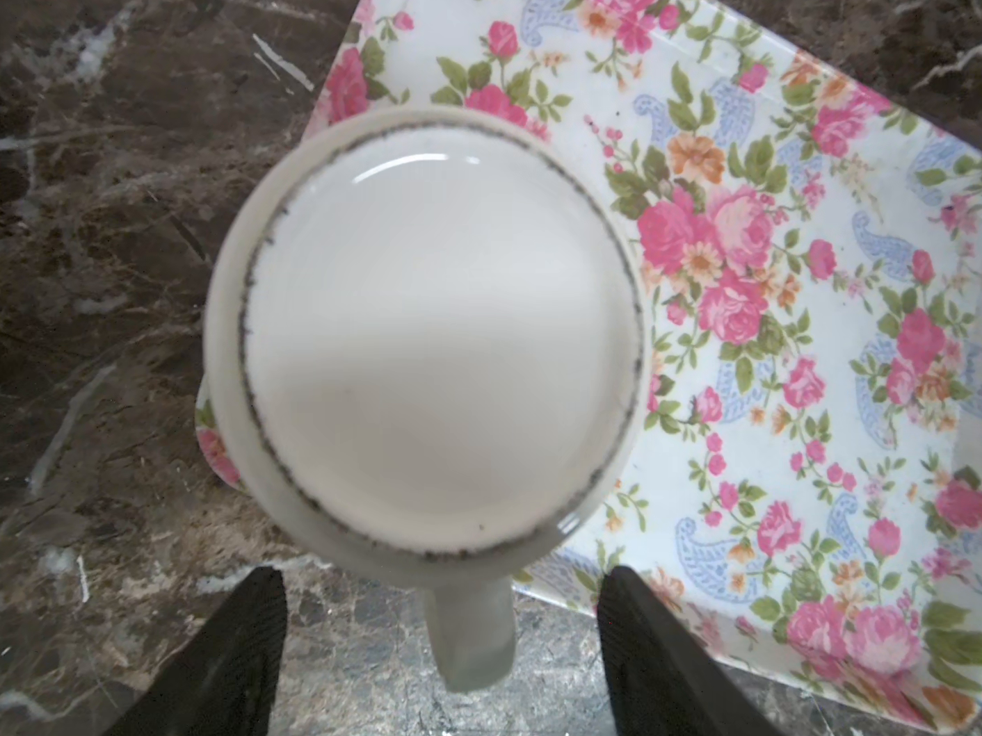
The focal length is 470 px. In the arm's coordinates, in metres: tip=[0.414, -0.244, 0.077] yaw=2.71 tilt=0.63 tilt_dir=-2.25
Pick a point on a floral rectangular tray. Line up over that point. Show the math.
Floral rectangular tray: at (827, 345)
Where the gripper would land: (437, 600)
Error right in the image: about 0.172 m
Error up in the image: about 0.058 m
Image right, in the arm's axes = (cos(yaw), sin(yaw)) = (cos(2.71), sin(2.71)) = (-0.908, 0.418)
Image up, in the arm's axes = (-sin(yaw), cos(yaw)) = (-0.418, -0.908)
Move = error right * image right + error up * image up = 0.172 * (-0.908, 0.418) + 0.058 * (-0.418, -0.908) = (-0.180, 0.019) m
Target = tip + move = (0.414, -0.244) + (-0.180, 0.019) = (0.234, -0.225) m
Distance to move = sqrt((-0.180)^2 + 0.019^2) = 0.181 m
Lined up to begin with (within 0.02 m)? 0.181 >= 0.02, so no
